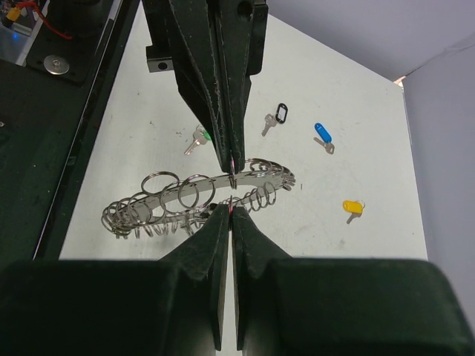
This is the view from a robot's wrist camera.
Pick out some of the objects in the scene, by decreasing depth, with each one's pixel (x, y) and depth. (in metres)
- key with blue tag: [325, 136]; 0.598 m
- key with yellow tag: [353, 207]; 0.575 m

